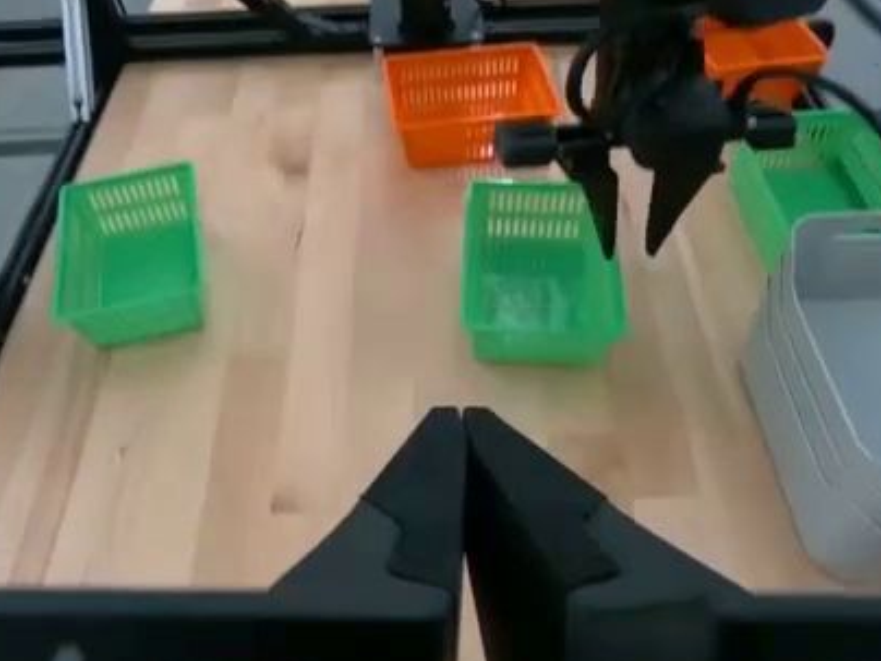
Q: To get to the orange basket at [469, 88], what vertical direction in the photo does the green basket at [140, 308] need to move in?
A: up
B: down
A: A: up
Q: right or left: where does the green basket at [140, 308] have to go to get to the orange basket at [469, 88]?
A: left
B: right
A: B: right
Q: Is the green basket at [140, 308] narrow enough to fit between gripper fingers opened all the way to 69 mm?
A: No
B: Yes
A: A: No
